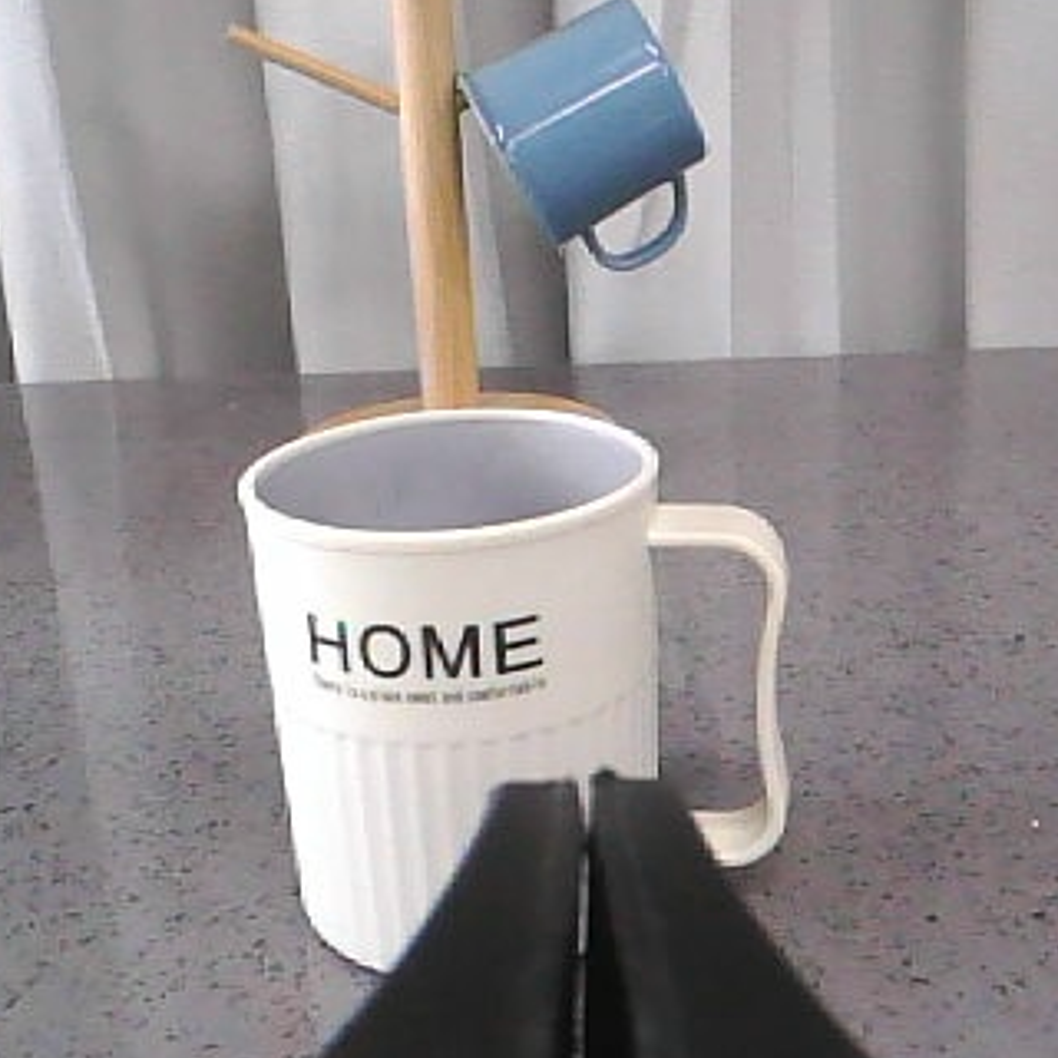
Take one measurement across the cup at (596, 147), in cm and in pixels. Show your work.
Physical size ≈ 6.7 cm
Edge pixels: (519, 188), (686, 100)
Size in pixels = √((686 - 519)² + (188 - 100)²) = 189 px
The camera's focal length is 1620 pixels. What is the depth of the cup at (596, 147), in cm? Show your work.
Depth = focal length · physical size / size in pixels = 1620 · 6.7 / 189 = 57.4 cm
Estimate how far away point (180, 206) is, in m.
0.79
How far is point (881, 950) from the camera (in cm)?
33.1
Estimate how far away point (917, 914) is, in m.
0.34
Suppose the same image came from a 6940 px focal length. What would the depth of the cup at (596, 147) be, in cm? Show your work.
Depth = focal length · physical size / size in pixels = 6940 · 6.7 / 189 = 246.0 cm
